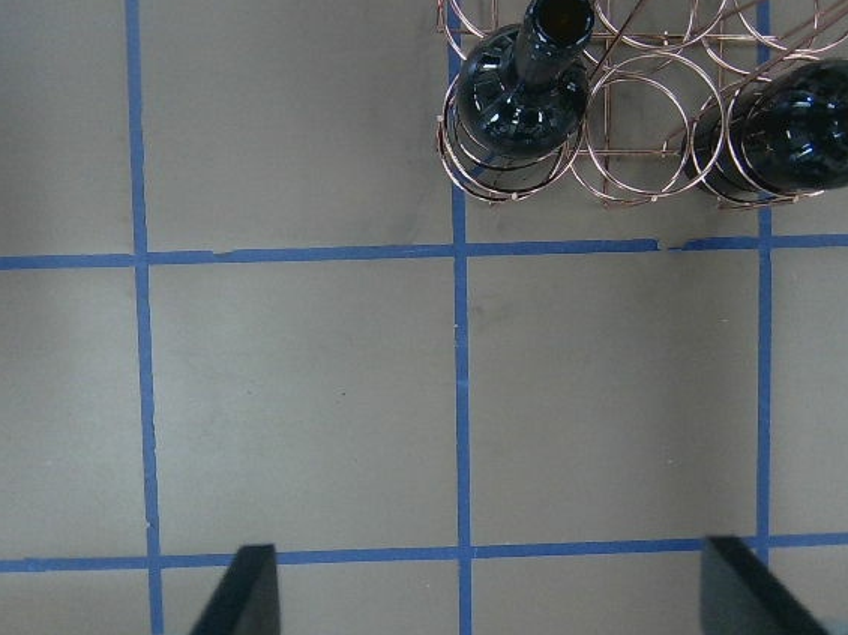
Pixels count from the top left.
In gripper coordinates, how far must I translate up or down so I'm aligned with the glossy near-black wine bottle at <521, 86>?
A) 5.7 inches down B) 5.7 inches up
B)
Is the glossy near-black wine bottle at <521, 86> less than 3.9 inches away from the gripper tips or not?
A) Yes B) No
B)
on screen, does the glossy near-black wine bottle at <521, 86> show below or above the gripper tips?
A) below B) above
B)
